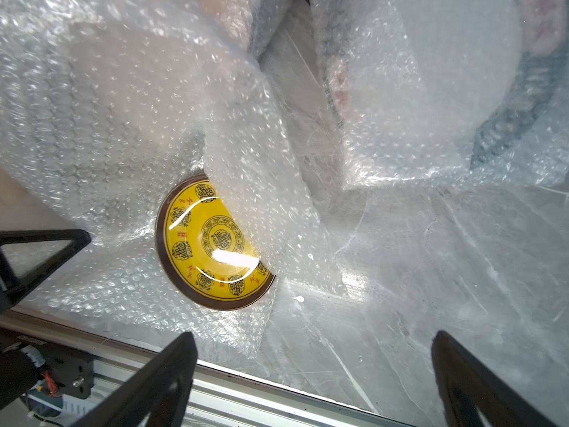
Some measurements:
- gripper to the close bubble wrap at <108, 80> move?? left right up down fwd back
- 129 millimeters to the left, 88 millimeters up, 101 millimeters forward
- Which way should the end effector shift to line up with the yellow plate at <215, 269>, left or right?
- Left
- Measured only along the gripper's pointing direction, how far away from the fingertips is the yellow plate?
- 165 millimeters
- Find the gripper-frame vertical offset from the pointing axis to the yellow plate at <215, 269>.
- 101 millimeters down
